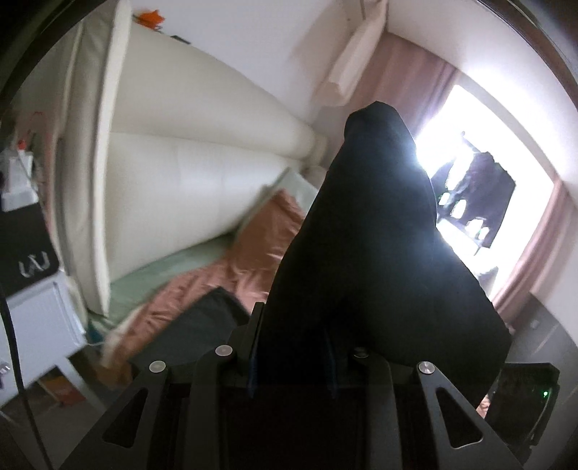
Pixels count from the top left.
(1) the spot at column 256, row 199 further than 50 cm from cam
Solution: yes
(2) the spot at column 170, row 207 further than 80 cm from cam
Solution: no
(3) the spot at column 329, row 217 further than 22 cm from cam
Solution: no
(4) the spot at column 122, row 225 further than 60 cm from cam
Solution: no
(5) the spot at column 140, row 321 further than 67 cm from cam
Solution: no
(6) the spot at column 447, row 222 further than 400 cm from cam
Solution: no
